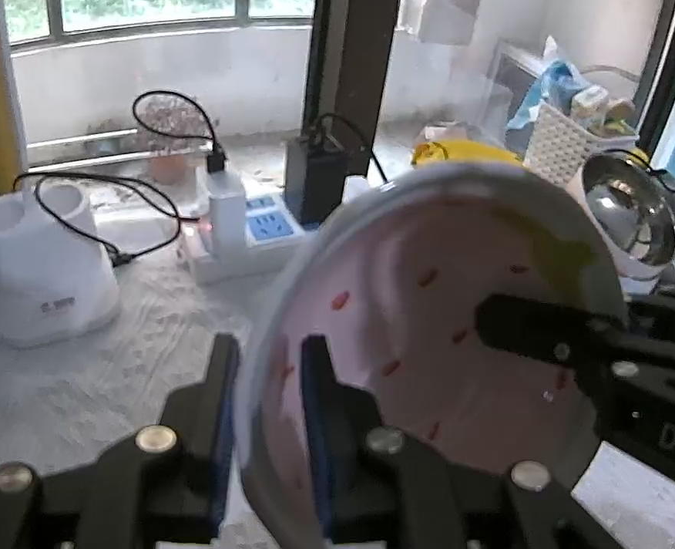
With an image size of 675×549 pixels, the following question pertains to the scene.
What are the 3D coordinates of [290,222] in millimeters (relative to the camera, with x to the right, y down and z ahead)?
(-38, -43, 389)

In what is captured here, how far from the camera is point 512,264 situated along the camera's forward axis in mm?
147

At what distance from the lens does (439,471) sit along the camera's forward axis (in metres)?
0.07

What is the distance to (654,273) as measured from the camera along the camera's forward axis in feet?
1.07

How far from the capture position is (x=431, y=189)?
121mm

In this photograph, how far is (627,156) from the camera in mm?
421

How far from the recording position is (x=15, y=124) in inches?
11.37

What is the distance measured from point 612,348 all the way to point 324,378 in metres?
0.07

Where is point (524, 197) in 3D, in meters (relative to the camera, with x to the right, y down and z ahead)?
(0.054, -0.021, 0.126)

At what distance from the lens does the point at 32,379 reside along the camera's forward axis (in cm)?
26.2

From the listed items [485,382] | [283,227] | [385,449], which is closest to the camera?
[385,449]

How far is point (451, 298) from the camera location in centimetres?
15.9

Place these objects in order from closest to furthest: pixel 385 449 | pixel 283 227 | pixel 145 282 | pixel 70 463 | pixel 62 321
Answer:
pixel 385 449 < pixel 70 463 < pixel 62 321 < pixel 145 282 < pixel 283 227

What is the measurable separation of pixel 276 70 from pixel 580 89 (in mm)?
412

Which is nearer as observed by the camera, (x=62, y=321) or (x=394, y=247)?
(x=394, y=247)

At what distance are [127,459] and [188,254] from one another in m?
0.30

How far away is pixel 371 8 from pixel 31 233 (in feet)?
1.27

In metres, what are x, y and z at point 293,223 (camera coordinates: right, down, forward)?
(-0.037, -0.043, 0.390)

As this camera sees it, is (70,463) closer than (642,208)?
Yes

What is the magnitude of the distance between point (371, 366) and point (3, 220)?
28.0cm

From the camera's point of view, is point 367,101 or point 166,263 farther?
point 367,101

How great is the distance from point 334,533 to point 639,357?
8.2 cm

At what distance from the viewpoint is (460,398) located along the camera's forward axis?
0.17 m
